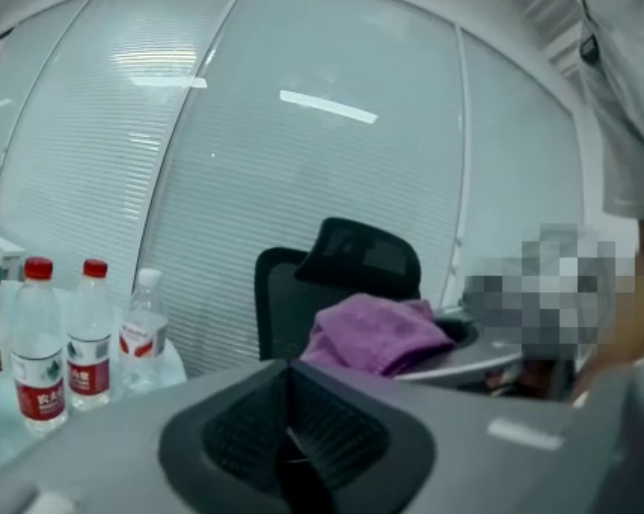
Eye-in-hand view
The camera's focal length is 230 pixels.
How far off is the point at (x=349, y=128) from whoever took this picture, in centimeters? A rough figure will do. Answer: ~76 centimeters.
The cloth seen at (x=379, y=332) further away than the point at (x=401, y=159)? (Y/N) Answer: N.
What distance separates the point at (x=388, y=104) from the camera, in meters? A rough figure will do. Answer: ~0.79 meters.
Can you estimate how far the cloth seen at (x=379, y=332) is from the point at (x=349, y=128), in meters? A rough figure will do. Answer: ~0.81 meters.
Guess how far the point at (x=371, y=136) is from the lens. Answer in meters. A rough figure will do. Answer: ~0.78 meters.
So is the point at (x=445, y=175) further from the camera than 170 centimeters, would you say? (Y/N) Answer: N.
